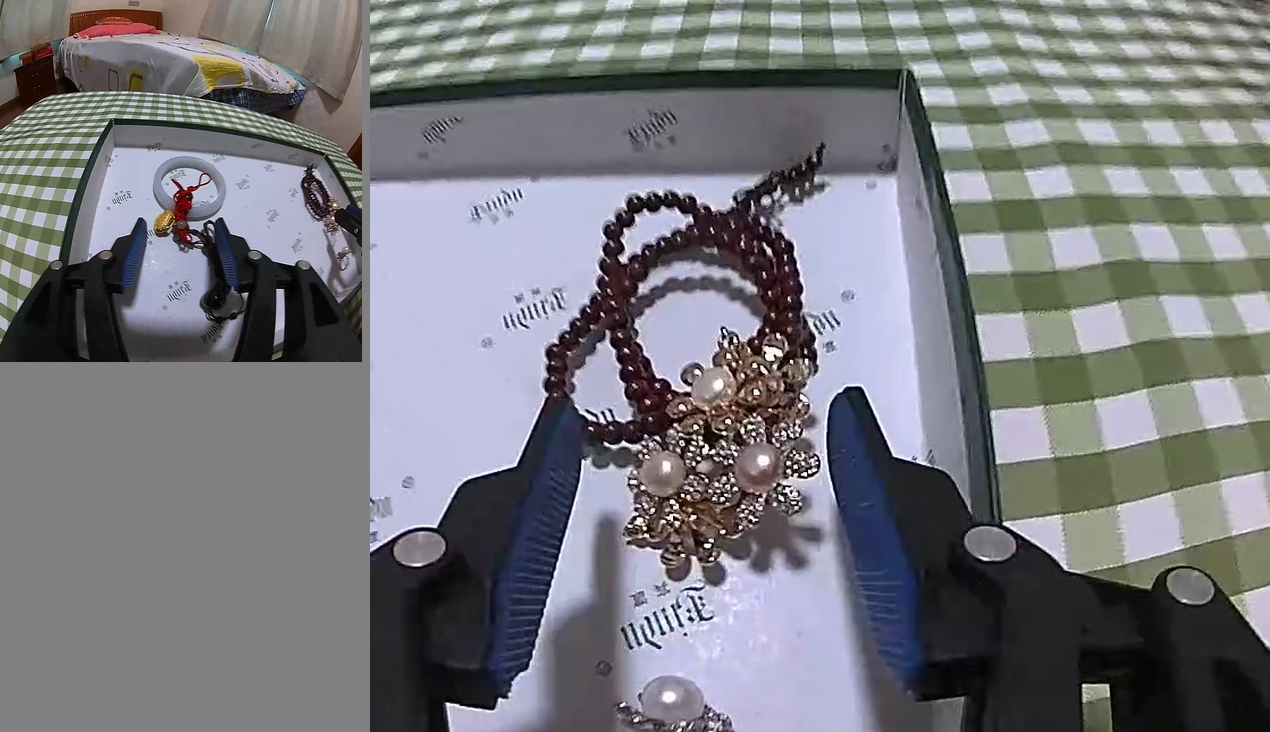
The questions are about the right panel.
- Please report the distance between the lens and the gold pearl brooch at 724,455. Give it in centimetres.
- It's 13.6 cm away.
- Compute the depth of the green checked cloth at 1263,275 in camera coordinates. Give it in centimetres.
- It's roughly 19.0 cm from the lens.
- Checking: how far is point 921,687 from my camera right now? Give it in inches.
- Roughly 3.0 in from the viewpoint.
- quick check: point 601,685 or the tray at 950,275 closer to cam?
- Point 601,685 is closer.
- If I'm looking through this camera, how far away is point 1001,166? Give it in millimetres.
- Depth: 218 mm.
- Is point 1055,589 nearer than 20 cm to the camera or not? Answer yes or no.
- yes
